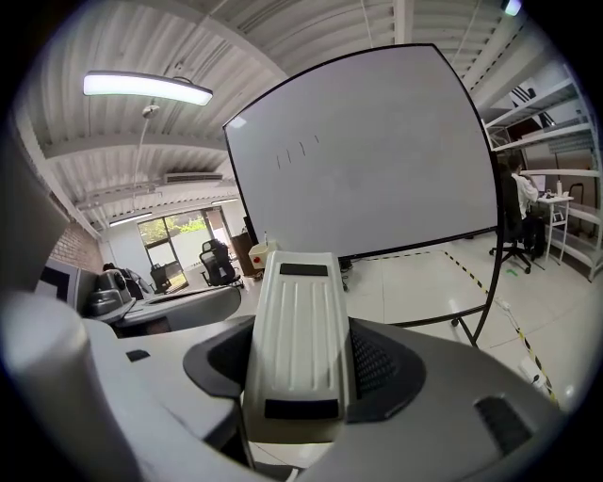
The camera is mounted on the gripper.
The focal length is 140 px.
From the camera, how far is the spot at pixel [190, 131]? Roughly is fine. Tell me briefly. Estimated at 1.48 m.
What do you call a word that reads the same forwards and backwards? A palindrome
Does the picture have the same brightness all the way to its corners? No, the corners fade to black around the round fisheye view.
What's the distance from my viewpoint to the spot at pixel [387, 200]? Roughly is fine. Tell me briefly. Approximately 0.47 m.
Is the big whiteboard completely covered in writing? No, it's mostly blank.
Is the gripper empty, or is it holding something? It is holding a pale, ribbed object between its dark fingers.
